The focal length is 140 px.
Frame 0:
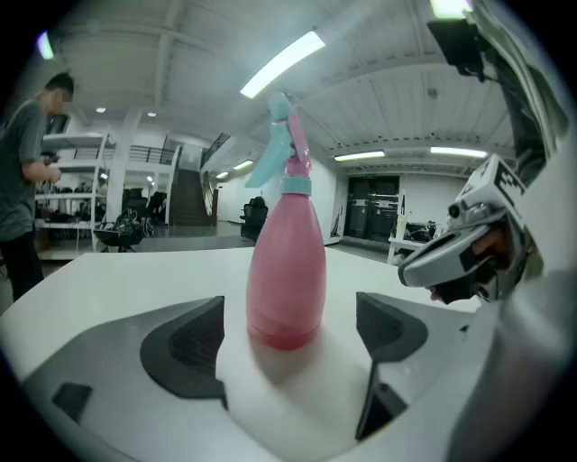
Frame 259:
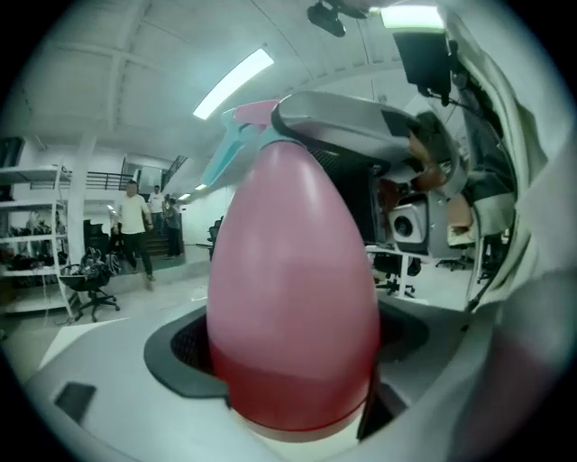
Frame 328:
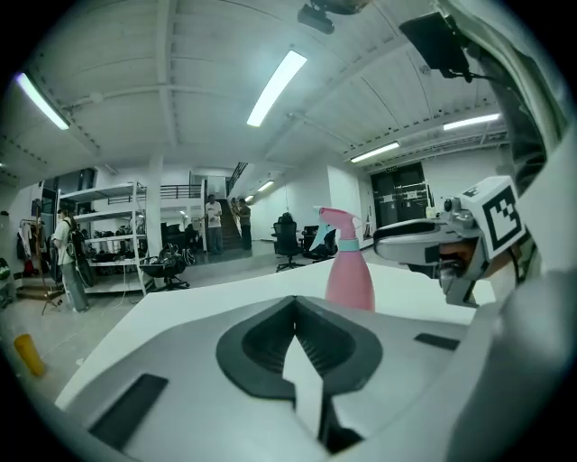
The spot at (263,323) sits 6.8 cm from the camera.
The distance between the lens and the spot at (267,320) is 7.2 cm.
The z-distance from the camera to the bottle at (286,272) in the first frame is 11.1 cm.
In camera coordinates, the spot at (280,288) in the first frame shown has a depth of 11.1 cm.
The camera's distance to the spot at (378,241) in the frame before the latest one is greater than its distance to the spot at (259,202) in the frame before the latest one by 4.5 cm.
